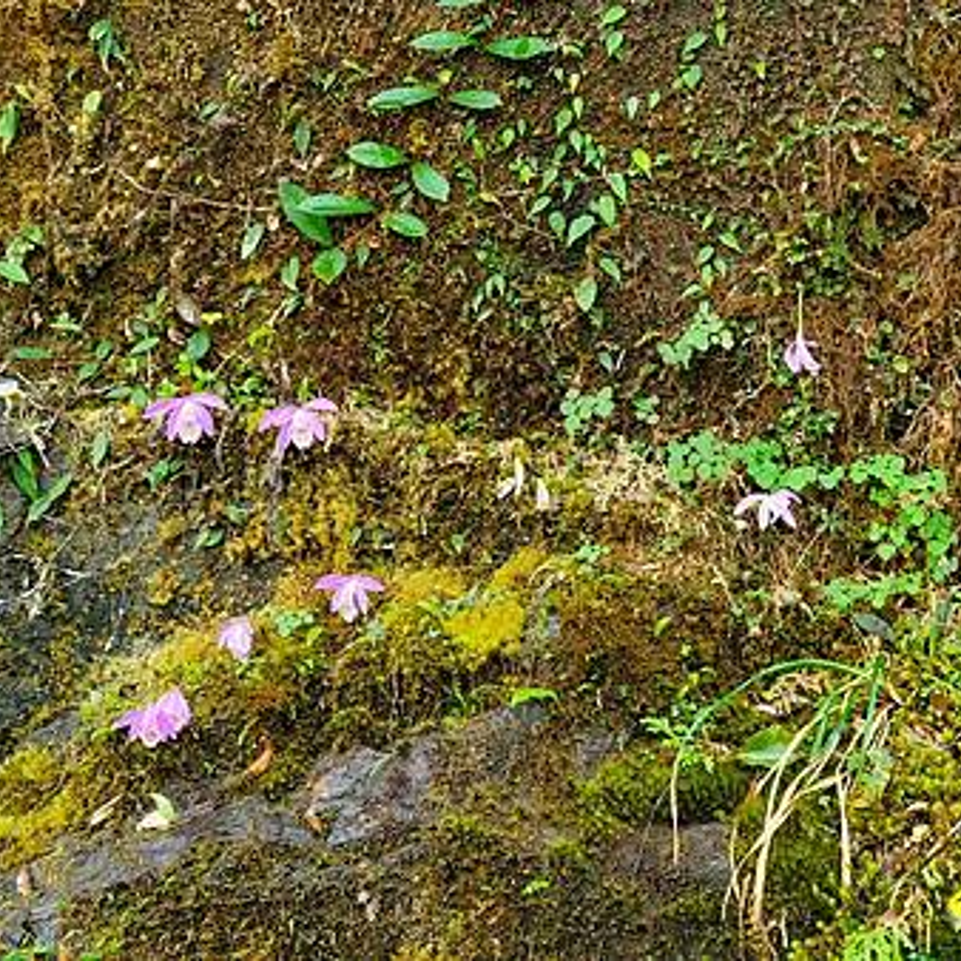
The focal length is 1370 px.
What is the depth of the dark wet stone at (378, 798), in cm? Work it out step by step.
Opposite edges: (303, 805), (432, 781)
Real size ≈ 31.7 cm
Apparent size = sqrt((432 - 303)^2 + (805 - 781)^2) = 131 px
Distance from the camera = focal length * real size / apparent size = 1370 * 31.7 / 131 = 331.5 cm
